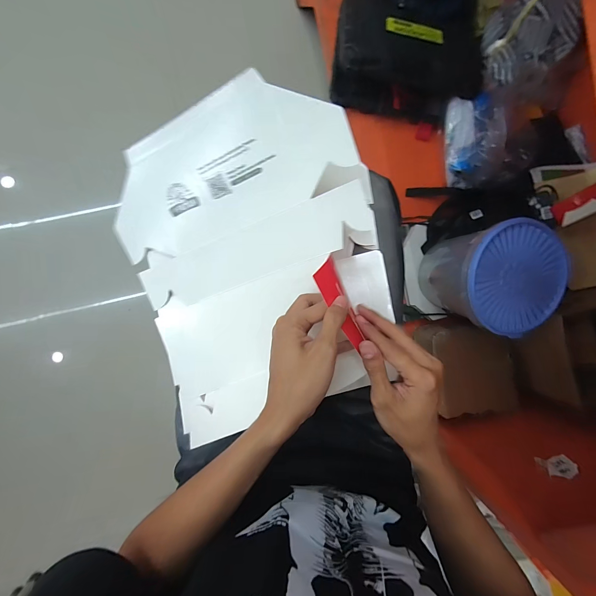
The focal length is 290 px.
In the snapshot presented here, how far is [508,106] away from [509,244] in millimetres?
537

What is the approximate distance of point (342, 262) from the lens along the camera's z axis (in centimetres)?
37.4

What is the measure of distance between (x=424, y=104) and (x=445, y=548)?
0.97 meters

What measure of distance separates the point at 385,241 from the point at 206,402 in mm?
306

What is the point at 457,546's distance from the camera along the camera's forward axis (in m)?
0.31

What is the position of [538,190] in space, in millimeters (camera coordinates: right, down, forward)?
(648, -288, 779)

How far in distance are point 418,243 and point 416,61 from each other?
1.541ft

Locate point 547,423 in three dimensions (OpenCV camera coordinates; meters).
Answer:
(0.605, 0.304, 0.702)

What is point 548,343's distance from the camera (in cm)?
73.0

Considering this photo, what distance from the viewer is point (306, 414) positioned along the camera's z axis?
25.3 cm

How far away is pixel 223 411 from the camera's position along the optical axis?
34.4cm

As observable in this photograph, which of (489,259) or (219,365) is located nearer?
(219,365)

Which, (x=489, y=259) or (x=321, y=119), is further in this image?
(x=489, y=259)

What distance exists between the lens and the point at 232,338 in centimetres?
36.1

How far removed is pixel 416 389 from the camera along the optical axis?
0.880 ft

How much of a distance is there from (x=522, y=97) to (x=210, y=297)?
1.05 meters

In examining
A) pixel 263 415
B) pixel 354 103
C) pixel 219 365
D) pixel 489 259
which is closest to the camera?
pixel 263 415

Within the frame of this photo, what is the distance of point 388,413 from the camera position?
0.925 ft

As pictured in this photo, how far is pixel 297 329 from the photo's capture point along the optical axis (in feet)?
0.86

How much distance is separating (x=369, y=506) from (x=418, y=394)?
0.520 feet

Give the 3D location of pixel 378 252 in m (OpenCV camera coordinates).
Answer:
(0.107, -0.060, 0.381)

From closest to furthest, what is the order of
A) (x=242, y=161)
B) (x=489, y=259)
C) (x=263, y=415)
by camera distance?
(x=263, y=415) → (x=242, y=161) → (x=489, y=259)

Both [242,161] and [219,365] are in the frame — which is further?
[219,365]
